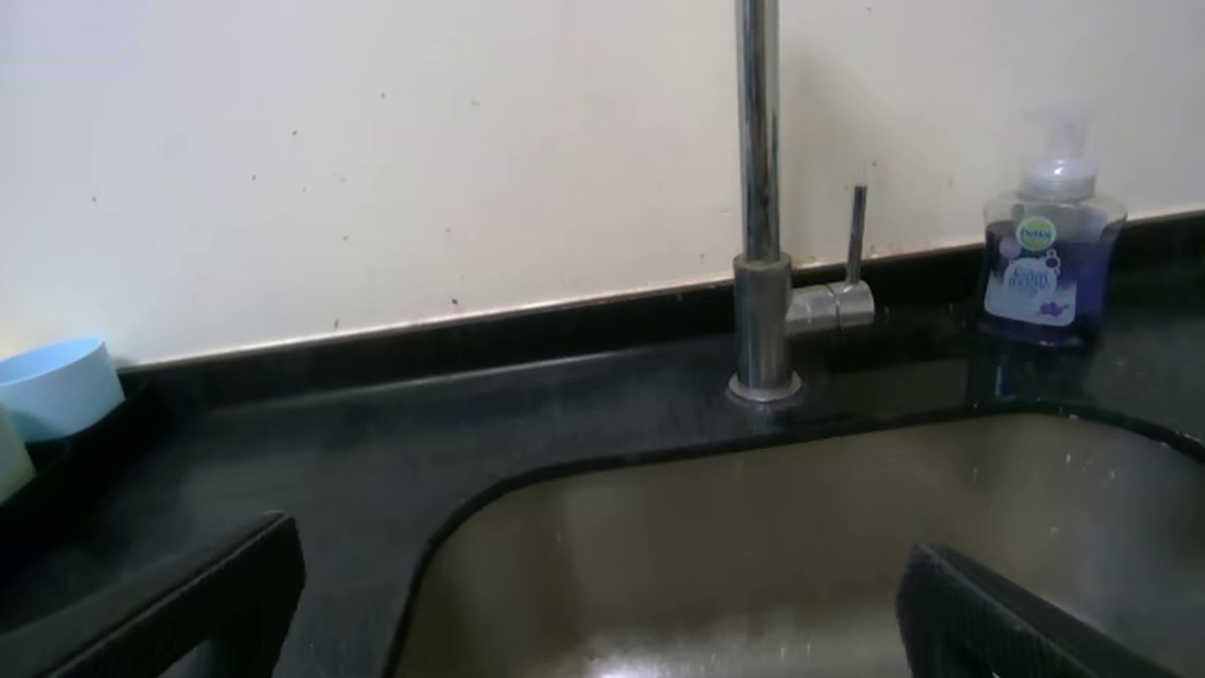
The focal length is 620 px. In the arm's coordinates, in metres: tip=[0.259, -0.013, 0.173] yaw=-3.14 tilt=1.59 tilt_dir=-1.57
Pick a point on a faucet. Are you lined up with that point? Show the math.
Faucet: at (780, 311)
Where the gripper would land if lowered straight down: below the image
Gap right in the image ≈ 0.092 m
Gap up in the image ≈ 0.295 m
Image right, in the arm's axes = (cos(yaw), sin(yaw)) = (cos(-3.14), sin(-3.14)) = (-1.000, -0.002)
Image up, in the arm's axes = (-sin(yaw), cos(yaw)) = (0.002, -1.000)
Move = gap right · image right + gap up · image up = 0.092 · (-1.000, -0.002) + 0.295 · (0.002, -1.000) = (-0.091, -0.295) m
New position = tip + move = (0.259, -0.013) + (-0.091, -0.295) = (0.168, -0.308) m
Length of the move = √((-0.091)² + (-0.295)²) = 0.309 m
Lined up (within 0.02 m)? 0.309 ≥ 0.02, so no
